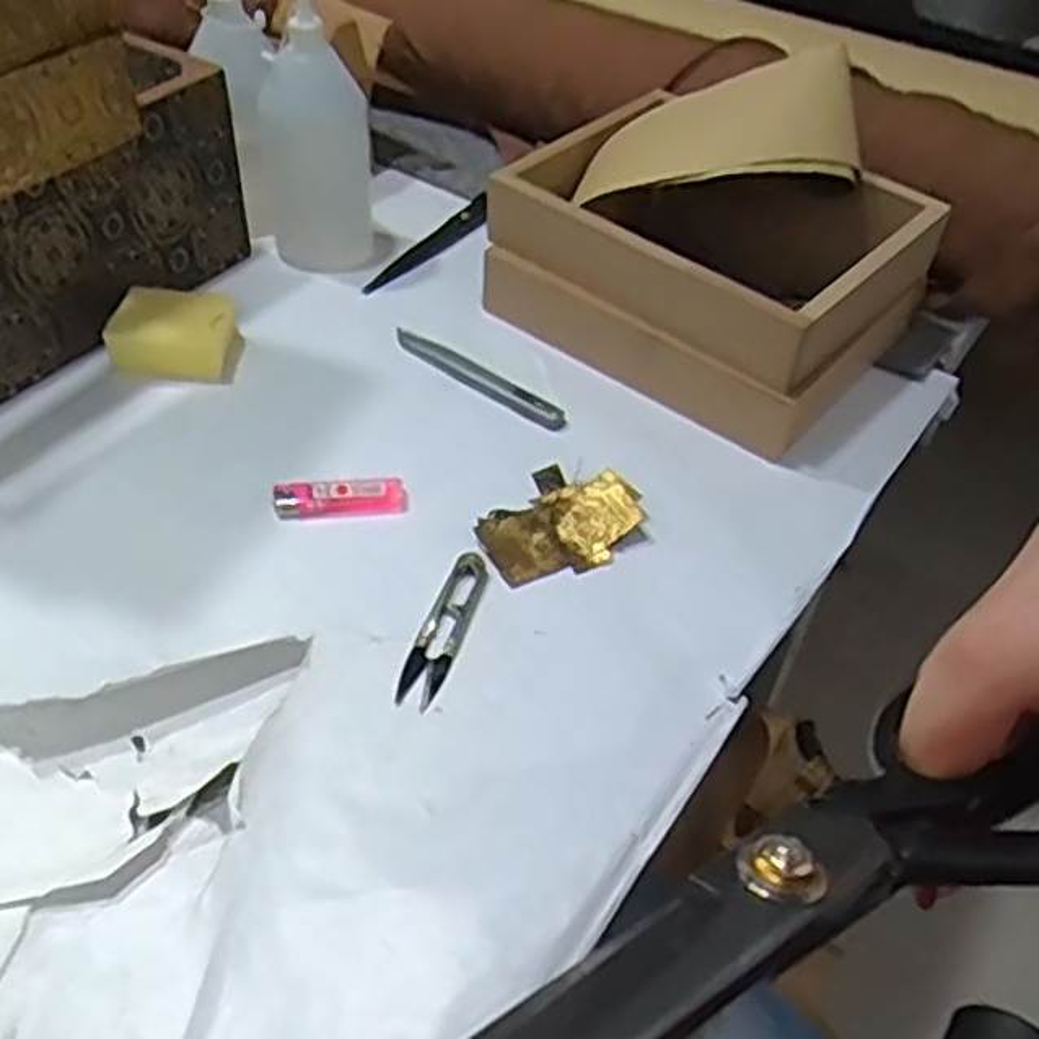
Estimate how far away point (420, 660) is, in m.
0.565
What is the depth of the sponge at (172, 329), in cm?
70.2
